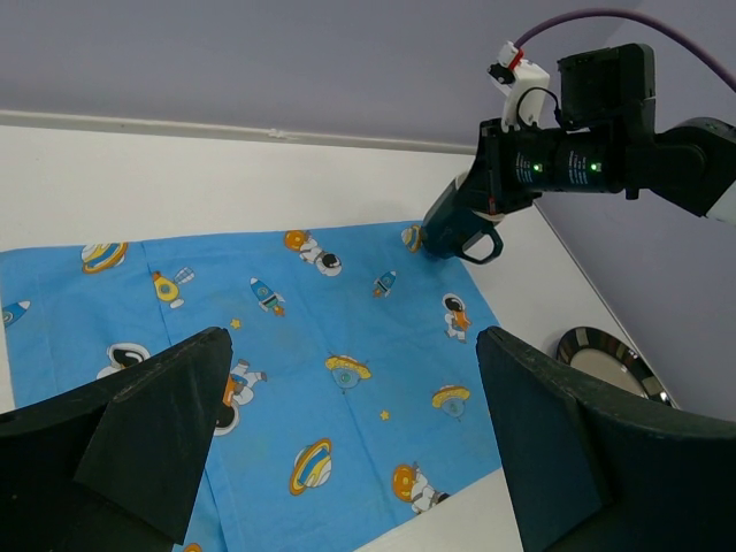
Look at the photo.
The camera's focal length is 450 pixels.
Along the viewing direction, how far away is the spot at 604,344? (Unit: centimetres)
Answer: 70.4 centimetres
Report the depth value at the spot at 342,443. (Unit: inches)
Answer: 17.8 inches
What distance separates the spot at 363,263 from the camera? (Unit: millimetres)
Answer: 603 millimetres
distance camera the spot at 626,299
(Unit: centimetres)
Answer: 82.8 centimetres
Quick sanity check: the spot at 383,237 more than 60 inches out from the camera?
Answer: no
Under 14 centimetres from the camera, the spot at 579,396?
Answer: yes
